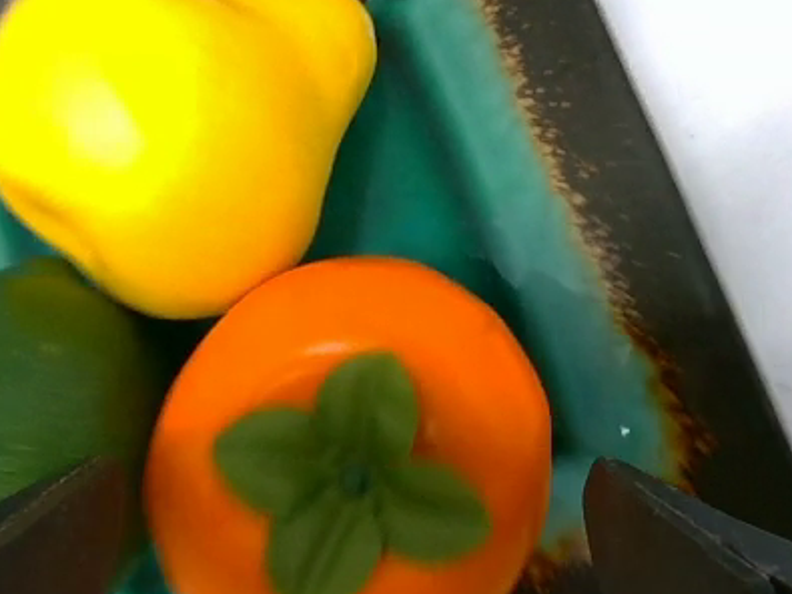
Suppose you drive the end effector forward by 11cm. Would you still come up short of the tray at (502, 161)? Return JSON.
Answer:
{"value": false}
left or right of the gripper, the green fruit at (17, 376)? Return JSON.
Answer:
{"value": "left"}
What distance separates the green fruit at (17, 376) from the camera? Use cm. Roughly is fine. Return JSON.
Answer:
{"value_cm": 16}
